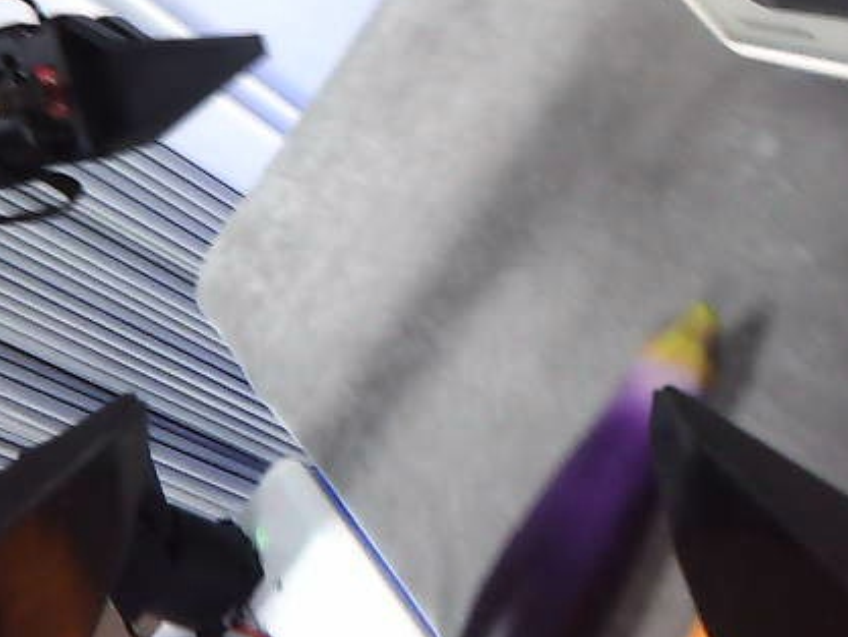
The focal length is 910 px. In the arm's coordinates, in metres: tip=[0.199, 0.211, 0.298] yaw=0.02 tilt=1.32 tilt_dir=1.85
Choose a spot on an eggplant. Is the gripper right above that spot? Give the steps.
Eggplant: pixel (598, 507)
Going straight down, the gripper lands: below the picture
Error right in the picture ≈ -0.115 m
Error up in the picture ≈ 0.129 m
Picture right, in the arm's axes = (cos(yaw), sin(yaw)) = (cos(0.02), sin(0.02)) = (1.000, 0.020)
Picture up, in the arm's axes = (-sin(yaw), cos(yaw)) = (-0.020, 1.000)
Move = error right × picture right + error up × picture up = -0.115 × (1.000, 0.020) + 0.129 × (-0.020, 1.000) = (-0.118, 0.127) m
New position = tip + move = (0.199, 0.211) + (-0.118, 0.127) = (0.081, 0.338) m
Length of the move = √((-0.118)² + 0.127²) = 0.173 m
Lined up (within 0.02 m)? 0.173 ≥ 0.02, so no
